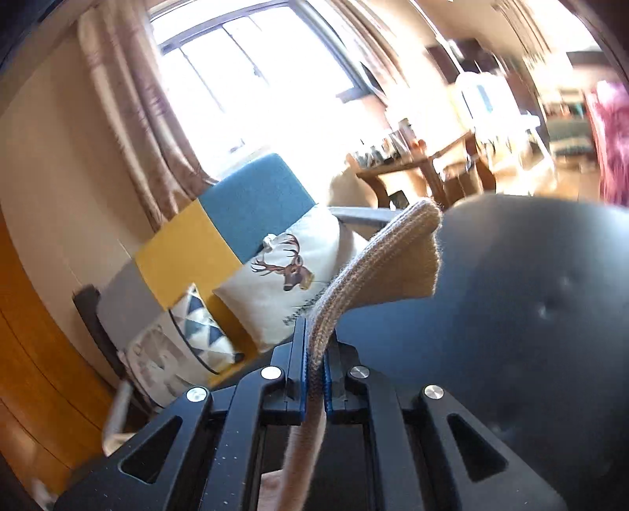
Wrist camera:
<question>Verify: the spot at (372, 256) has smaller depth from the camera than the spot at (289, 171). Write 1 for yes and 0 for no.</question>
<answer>1</answer>
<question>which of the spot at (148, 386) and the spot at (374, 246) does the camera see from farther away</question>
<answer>the spot at (148, 386)</answer>
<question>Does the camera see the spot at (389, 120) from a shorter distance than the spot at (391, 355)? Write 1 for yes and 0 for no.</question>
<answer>0</answer>
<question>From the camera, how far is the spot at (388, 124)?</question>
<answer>1235 millimeters</answer>
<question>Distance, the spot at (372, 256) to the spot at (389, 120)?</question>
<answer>1361 millimeters</answer>
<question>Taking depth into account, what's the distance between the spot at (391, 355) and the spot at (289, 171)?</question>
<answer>854 millimeters</answer>
